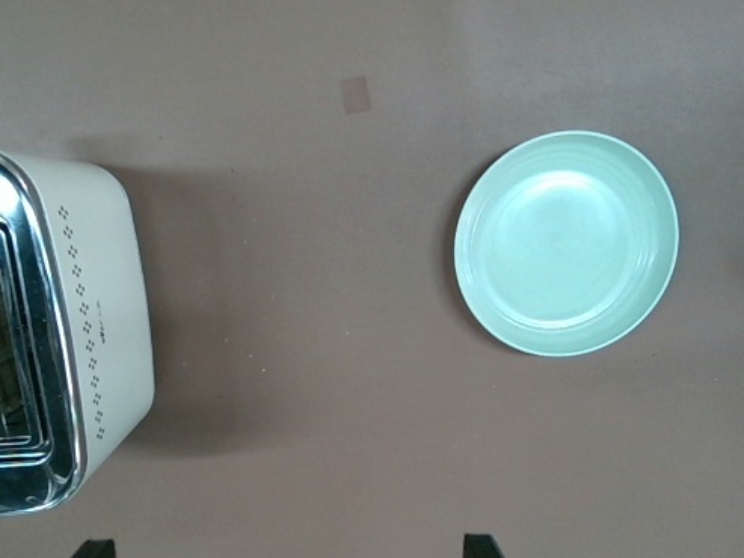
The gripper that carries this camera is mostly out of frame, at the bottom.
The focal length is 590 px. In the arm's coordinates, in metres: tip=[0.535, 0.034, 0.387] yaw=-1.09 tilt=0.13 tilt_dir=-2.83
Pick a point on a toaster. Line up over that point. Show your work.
Toaster: pixel (18, 243)
Spot straight below the gripper: (329, 303)
Gap right in the picture ≈ -0.186 m
Gap up in the picture ≈ 0.073 m
Picture right, in the arm's axes = (cos(yaw), sin(yaw)) = (cos(-1.09), sin(-1.09)) = (0.462, -0.887)
Picture up, in the arm's axes = (-sin(yaw), cos(yaw)) = (0.887, 0.462)
Move = gap right × picture right + gap up × picture up = -0.186 × (0.462, -0.887) + 0.073 × (0.887, 0.462) = (-0.021, 0.199) m
New position = tip + move = (0.535, 0.034) + (-0.021, 0.199) = (0.514, 0.233) m
Distance to move = √((-0.021)² + 0.199²) = 0.200 m
Lined up already (within 0.02 m)? 0.200 ≥ 0.02, so no
